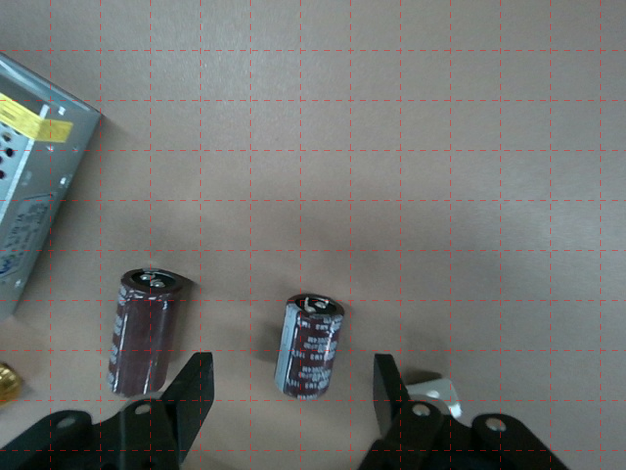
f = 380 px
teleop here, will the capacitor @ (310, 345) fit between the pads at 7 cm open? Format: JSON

{"answer": true}

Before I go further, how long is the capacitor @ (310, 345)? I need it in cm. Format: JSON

{"answer_cm": 5.4}

